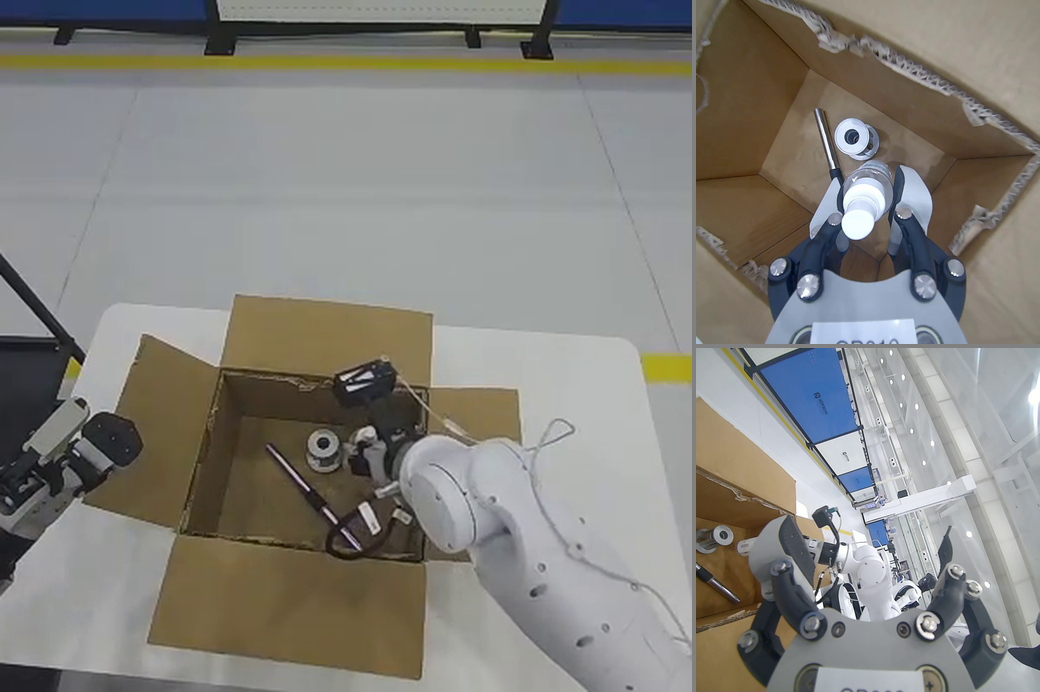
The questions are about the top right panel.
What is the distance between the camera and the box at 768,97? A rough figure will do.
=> About 9 inches
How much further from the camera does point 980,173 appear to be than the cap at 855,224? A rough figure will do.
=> About 3 inches
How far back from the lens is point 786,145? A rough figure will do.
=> About 12 inches
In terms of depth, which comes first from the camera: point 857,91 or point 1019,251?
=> Point 1019,251
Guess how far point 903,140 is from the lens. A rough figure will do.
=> About 10 inches
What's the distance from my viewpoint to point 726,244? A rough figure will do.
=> About 7 inches
